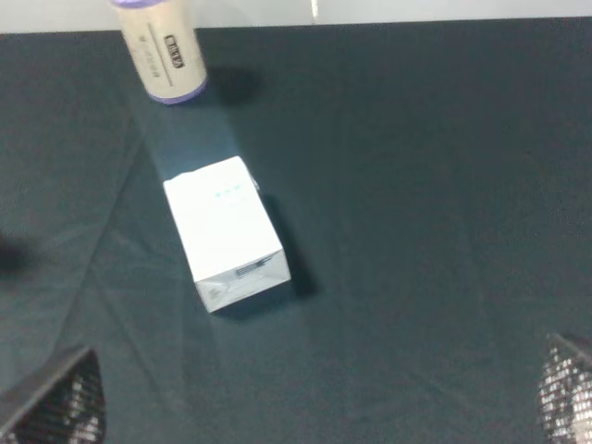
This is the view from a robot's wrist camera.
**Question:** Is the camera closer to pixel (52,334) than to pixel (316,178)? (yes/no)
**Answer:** yes

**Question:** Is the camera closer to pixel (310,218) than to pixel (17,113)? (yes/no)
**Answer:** yes

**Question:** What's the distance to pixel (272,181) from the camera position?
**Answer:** Approximately 451 mm.

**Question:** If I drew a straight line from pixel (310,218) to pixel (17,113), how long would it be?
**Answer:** About 324 mm.

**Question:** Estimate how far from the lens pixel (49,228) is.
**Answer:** Pixel (49,228) sits about 445 mm away.

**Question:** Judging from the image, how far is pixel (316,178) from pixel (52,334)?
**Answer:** ~225 mm

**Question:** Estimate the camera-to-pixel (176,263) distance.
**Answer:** I'd estimate 409 mm.

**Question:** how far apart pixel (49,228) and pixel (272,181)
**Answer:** My estimate is 180 mm.

